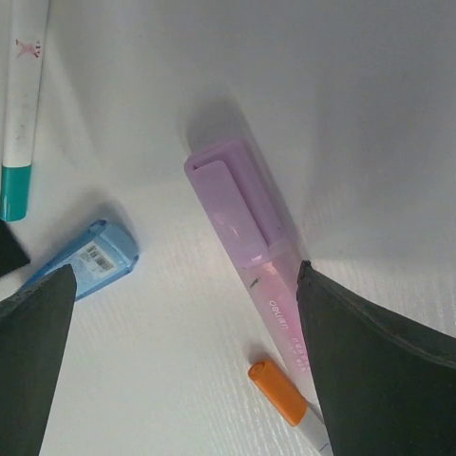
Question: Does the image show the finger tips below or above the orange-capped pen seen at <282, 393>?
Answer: Above.

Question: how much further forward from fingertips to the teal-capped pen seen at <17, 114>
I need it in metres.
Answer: 0.063 m.

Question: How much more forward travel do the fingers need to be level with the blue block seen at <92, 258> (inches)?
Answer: 0.9 in.

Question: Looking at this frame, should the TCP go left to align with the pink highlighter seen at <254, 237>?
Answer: Nope.

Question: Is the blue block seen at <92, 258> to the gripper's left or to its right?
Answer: Left.

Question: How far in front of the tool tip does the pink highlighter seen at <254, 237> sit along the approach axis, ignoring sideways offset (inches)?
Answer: 0.5 in.

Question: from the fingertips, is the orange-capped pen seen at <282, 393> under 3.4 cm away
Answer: Nope.

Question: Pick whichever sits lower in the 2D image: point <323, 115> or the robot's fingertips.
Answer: The robot's fingertips.

